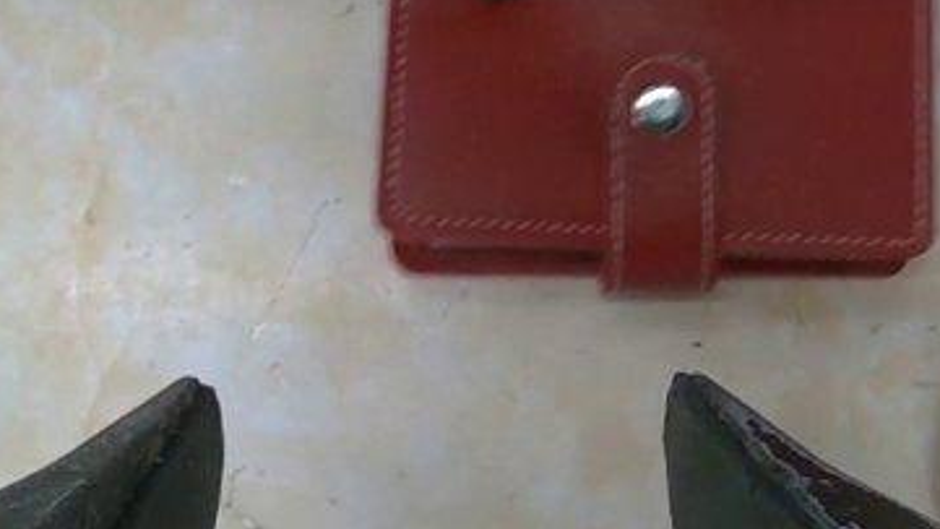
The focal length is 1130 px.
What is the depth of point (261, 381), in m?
0.226
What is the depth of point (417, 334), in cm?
22.7
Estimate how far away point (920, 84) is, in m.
0.211
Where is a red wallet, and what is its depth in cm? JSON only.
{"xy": [660, 121], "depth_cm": 20.7}
